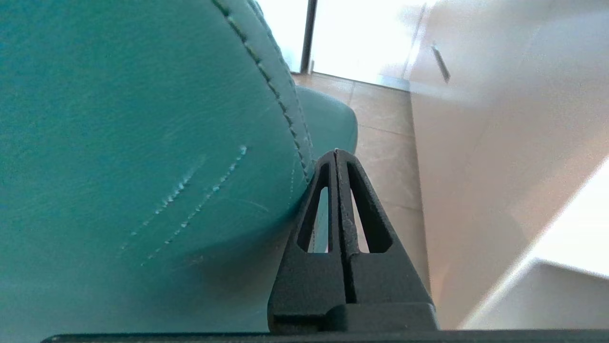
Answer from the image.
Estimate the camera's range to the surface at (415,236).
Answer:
1.036 metres
